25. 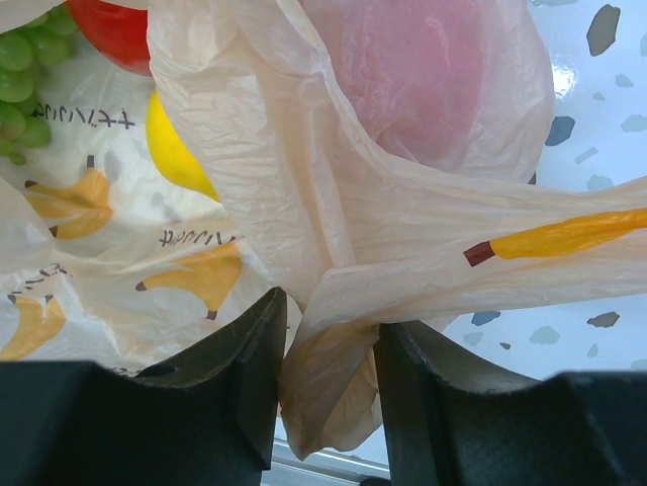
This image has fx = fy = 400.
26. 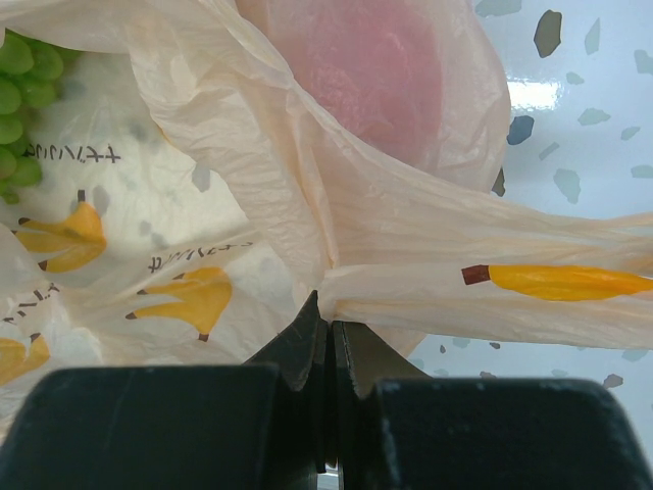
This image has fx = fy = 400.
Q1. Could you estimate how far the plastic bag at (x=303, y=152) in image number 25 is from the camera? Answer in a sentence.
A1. Along the camera's viewing axis, the plastic bag at (x=303, y=152) in image number 25 is 115 mm out.

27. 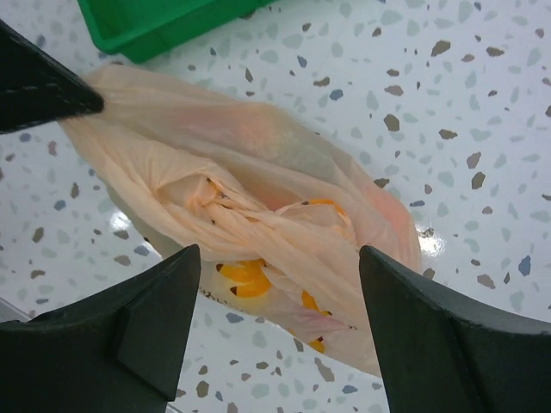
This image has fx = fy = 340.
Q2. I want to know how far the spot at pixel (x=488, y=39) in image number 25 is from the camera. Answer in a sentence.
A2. In camera coordinates, the spot at pixel (x=488, y=39) in image number 25 has a depth of 167 mm.

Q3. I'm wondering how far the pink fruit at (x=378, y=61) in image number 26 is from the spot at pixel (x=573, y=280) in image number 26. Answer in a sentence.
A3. The spot at pixel (x=573, y=280) in image number 26 and the pink fruit at (x=378, y=61) in image number 26 are 140 mm apart.

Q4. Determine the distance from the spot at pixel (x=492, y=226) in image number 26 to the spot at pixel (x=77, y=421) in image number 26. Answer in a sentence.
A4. A string stretched from the spot at pixel (x=492, y=226) in image number 26 to the spot at pixel (x=77, y=421) in image number 26 would measure 131 mm.

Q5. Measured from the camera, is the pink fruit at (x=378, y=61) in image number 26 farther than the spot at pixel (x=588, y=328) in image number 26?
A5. yes

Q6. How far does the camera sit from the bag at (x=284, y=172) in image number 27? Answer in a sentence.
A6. The camera is separated from the bag at (x=284, y=172) in image number 27 by 279 mm.

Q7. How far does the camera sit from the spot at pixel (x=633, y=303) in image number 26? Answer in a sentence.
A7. Seen from the camera, the spot at pixel (x=633, y=303) in image number 26 lies at a depth of 120 mm.

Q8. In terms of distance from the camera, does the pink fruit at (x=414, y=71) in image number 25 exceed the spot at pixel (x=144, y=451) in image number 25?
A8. yes

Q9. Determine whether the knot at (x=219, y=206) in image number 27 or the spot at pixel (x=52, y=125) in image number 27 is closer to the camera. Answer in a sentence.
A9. The knot at (x=219, y=206) in image number 27 and the spot at pixel (x=52, y=125) in image number 27 differ in depth, and the closer of them is the knot at (x=219, y=206) in image number 27.

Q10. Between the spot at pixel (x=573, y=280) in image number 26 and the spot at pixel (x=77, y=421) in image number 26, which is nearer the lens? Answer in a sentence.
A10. For the spot at pixel (x=77, y=421) in image number 26 versus the spot at pixel (x=573, y=280) in image number 26, closer to the camera is the spot at pixel (x=77, y=421) in image number 26.

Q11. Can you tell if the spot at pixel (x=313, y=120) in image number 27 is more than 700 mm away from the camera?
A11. no

